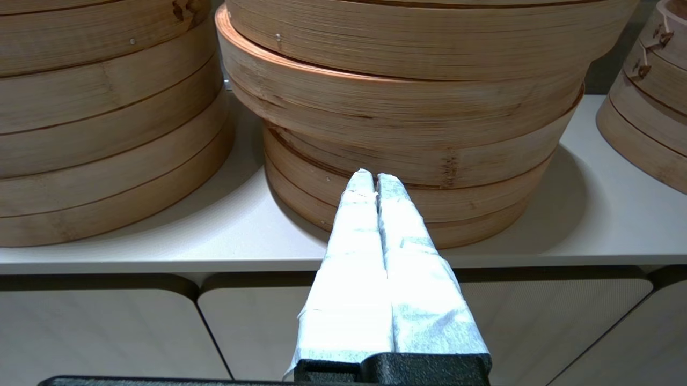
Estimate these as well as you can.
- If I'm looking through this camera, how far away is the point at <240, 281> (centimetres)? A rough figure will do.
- Looks like 30 centimetres.
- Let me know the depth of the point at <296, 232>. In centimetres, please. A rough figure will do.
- Looks like 30 centimetres.
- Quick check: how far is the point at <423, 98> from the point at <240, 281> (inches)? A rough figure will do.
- 9 inches or so.
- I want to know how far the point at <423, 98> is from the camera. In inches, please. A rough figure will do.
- The camera is 7 inches from the point at <423, 98>.
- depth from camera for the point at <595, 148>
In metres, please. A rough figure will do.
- I'd say 0.38 metres.
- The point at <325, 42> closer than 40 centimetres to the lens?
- yes
